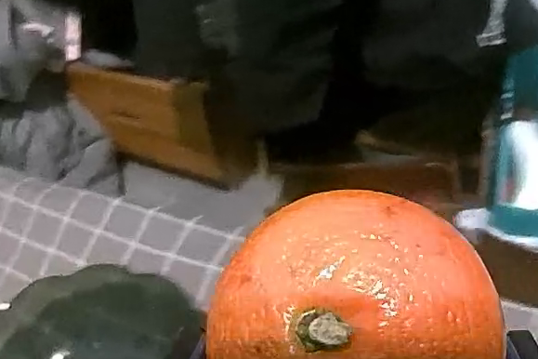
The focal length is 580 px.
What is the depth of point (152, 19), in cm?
65.8
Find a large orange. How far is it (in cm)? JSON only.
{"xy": [355, 319], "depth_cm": 9.2}
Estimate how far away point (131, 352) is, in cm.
39.0
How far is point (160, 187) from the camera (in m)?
1.031
